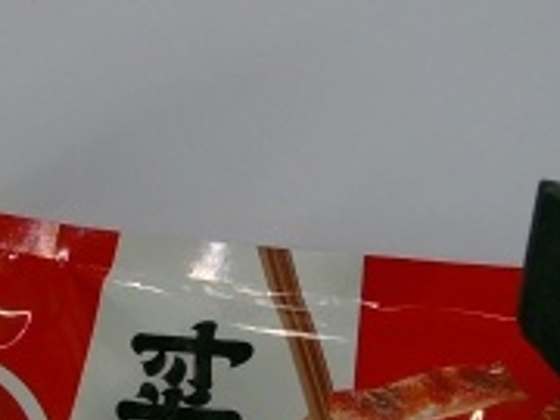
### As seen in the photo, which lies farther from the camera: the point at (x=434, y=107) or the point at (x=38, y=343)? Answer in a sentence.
In terms of distance to the camera, between the point at (x=434, y=107) and the point at (x=38, y=343) the larger belongs to the point at (x=434, y=107).

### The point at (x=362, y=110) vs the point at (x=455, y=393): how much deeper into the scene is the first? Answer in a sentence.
Behind the point at (x=455, y=393), at a greater camera distance, sits the point at (x=362, y=110), by 0.057 m.

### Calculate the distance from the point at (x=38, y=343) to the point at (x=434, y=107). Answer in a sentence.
The point at (x=38, y=343) and the point at (x=434, y=107) sit about 0.120 m from each other.

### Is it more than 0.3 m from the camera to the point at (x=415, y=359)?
no

